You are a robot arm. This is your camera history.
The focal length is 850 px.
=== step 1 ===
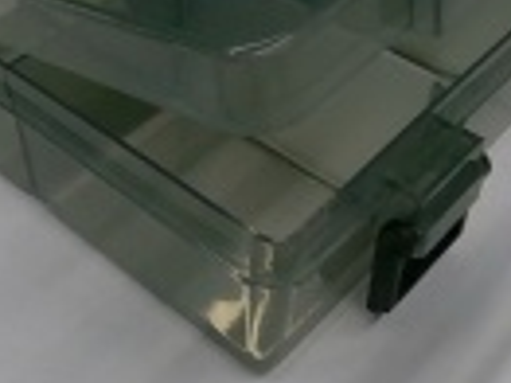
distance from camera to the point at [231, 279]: 14.3 cm
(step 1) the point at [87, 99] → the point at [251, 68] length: 7.8 cm
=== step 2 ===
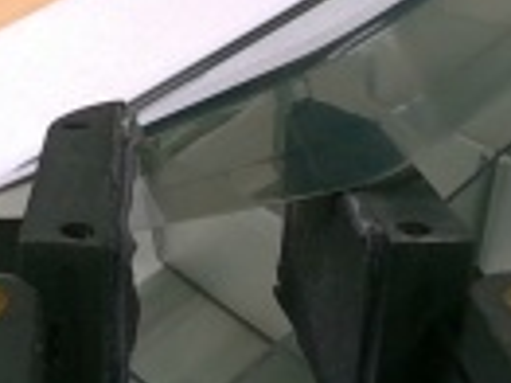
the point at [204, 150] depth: 9.4 cm
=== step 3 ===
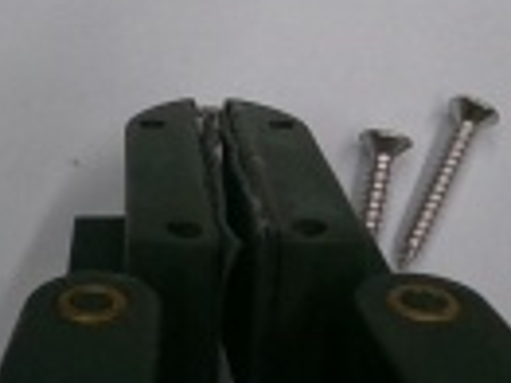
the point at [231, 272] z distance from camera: 8.6 cm
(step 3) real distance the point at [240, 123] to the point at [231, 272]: 1.8 cm
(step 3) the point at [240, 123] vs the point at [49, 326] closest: The point at [49, 326]
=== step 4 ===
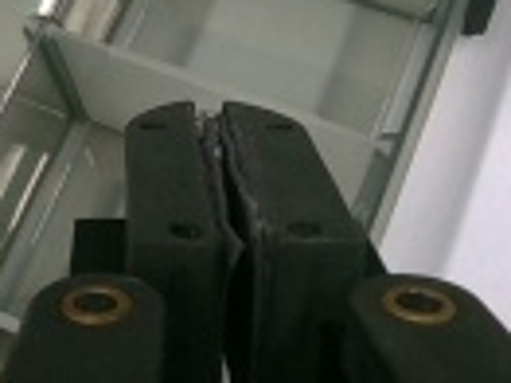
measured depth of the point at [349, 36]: 18.9 cm
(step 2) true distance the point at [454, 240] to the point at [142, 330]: 14.2 cm
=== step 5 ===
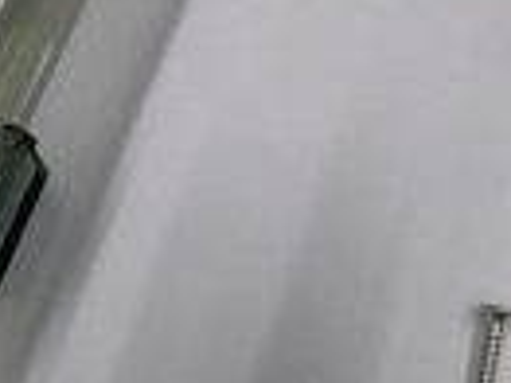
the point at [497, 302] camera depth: 16.3 cm
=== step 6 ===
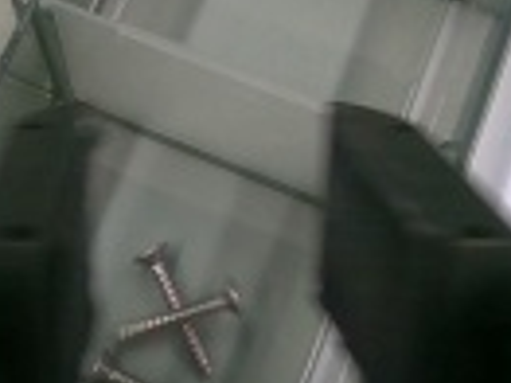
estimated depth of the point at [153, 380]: 14.7 cm
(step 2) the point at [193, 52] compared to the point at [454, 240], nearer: The point at [454, 240]
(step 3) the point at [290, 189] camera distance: 8.4 cm
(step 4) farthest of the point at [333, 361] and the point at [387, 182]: The point at [387, 182]
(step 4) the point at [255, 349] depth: 8.4 cm
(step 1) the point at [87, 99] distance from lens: 17.4 cm
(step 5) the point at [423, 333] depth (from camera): 16.0 cm
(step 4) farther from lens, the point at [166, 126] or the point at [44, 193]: The point at [44, 193]
